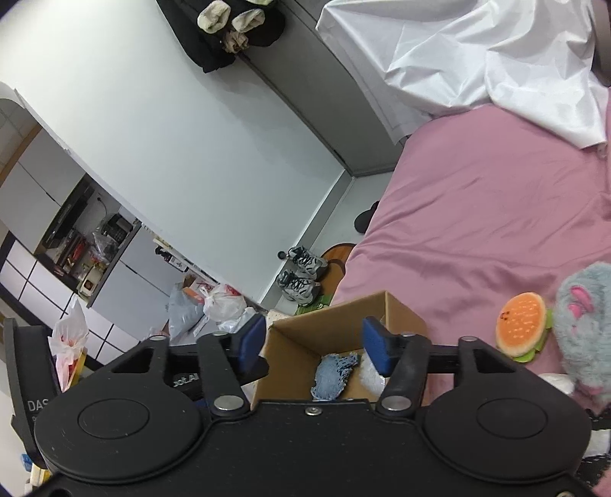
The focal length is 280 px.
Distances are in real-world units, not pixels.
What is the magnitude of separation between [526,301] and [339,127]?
53.60 inches

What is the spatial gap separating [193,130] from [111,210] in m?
1.715

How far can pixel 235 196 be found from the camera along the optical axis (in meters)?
1.275

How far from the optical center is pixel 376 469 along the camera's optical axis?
38 millimetres

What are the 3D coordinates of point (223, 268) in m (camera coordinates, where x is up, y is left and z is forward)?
(-0.076, 0.411, 1.267)

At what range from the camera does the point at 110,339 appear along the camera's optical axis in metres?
2.176

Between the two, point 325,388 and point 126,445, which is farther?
point 325,388

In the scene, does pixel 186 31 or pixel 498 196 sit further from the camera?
pixel 186 31

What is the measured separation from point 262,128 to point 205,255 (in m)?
0.679

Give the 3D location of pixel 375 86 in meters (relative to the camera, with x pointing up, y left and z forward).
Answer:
(0.423, -0.161, 0.631)

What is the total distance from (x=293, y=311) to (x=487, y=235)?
3.431 feet

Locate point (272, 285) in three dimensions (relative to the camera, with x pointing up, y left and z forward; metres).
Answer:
(-0.159, 0.197, 1.368)

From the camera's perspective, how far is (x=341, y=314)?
27.0 cm

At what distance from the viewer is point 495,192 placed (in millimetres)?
311

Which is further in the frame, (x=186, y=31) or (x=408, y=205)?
(x=186, y=31)

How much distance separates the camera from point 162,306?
212.6 cm

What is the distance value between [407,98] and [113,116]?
114.2 cm

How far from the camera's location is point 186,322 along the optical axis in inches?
72.01

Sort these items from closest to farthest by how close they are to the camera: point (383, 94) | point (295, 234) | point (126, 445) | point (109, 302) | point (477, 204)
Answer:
point (126, 445), point (477, 204), point (383, 94), point (295, 234), point (109, 302)

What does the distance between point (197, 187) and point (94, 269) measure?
4.820 ft

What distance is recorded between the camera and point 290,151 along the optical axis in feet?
4.661

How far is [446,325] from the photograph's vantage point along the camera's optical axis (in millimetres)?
269

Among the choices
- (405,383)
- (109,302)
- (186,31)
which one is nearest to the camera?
(405,383)
